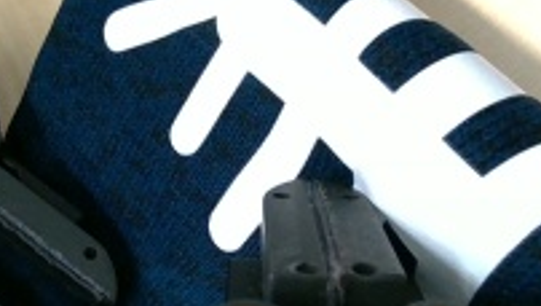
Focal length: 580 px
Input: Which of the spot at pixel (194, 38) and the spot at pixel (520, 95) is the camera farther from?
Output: The spot at pixel (194, 38)
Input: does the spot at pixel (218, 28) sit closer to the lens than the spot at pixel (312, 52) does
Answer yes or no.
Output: No
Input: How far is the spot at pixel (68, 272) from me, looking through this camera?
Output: 130 mm
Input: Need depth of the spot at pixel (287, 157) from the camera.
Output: 108 mm
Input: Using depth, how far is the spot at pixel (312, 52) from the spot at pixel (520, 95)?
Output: 36 mm
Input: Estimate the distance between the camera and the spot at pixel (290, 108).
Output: 109 mm
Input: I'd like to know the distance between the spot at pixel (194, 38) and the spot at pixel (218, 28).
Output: 9 mm
